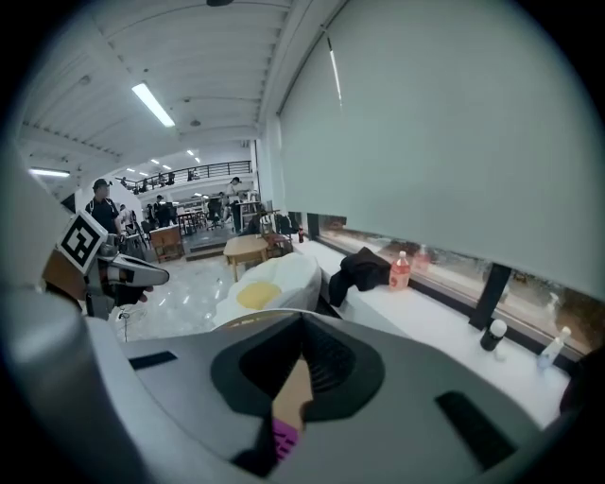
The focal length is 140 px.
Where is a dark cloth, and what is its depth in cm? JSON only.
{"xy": [364, 269], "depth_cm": 70.9}
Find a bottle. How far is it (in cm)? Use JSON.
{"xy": [400, 267], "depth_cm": 65.8}
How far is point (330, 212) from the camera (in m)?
1.19
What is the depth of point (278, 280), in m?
1.23
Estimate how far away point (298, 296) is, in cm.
73.3
